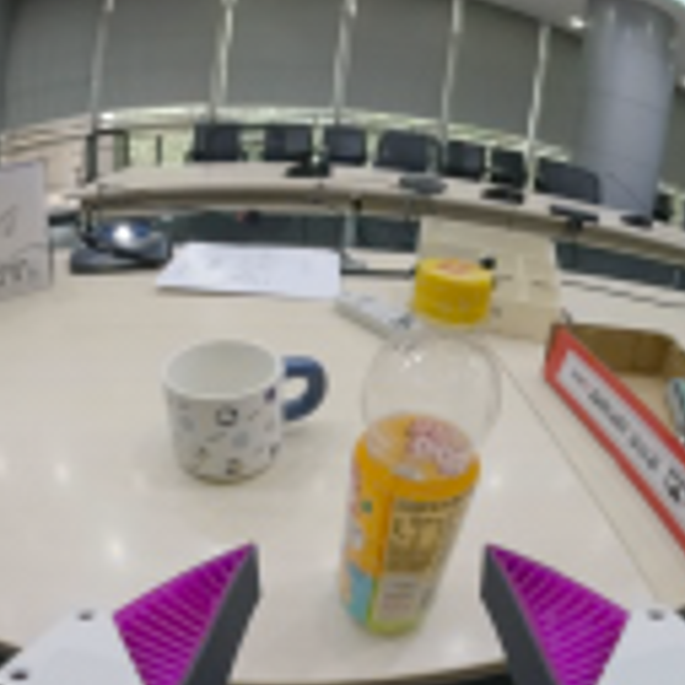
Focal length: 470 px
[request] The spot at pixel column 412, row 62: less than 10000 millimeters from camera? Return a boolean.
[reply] true
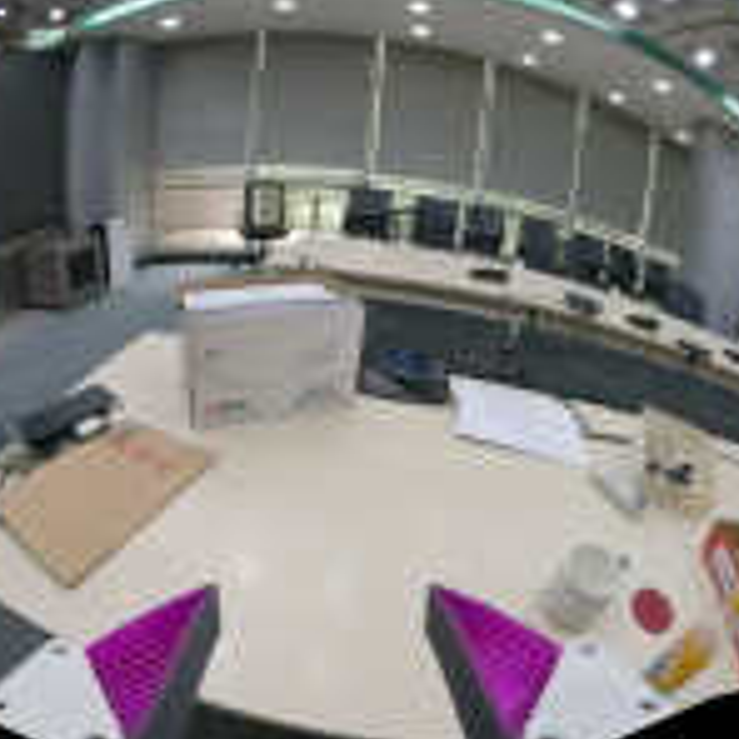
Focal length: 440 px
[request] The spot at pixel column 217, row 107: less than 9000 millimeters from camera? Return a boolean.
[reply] true
